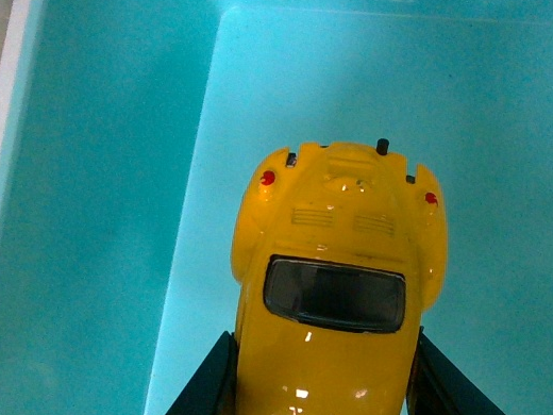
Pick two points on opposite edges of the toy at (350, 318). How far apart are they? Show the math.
Physical span ~ 3.5 cm
Opposite edges: (239, 296), (418, 332)
Span in the image = sqrt((418 - 239)**2 + (332 - 296)**2) = 183 px
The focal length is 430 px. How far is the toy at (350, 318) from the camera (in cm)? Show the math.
Depth = focal length * physical span / span in the image = 430 * 3.5 / 183 = 8.2 cm
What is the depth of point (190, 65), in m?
0.191
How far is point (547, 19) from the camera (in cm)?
18.4
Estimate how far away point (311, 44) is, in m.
0.204
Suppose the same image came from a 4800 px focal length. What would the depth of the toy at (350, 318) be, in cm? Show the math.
Depth = focal length * physical span / span in the image = 4800 * 3.5 / 183 = 91.8 cm
